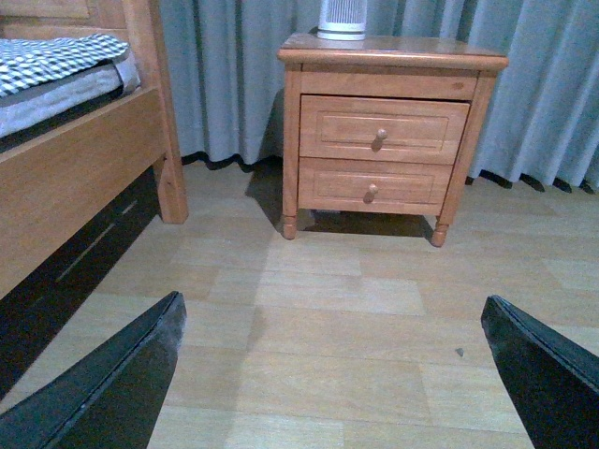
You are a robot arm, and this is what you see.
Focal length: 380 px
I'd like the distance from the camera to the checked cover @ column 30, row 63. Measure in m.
The camera is 0.558 meters from the checked cover @ column 30, row 63.
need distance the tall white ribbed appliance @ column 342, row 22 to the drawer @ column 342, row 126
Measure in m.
Estimated: 0.231 meters.
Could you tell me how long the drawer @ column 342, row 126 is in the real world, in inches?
About 14.2 inches.
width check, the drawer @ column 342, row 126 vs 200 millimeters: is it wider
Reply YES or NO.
NO
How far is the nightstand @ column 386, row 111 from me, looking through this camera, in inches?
32.3 inches or so.
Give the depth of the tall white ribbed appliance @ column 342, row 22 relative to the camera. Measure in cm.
That's 83.0 centimeters.
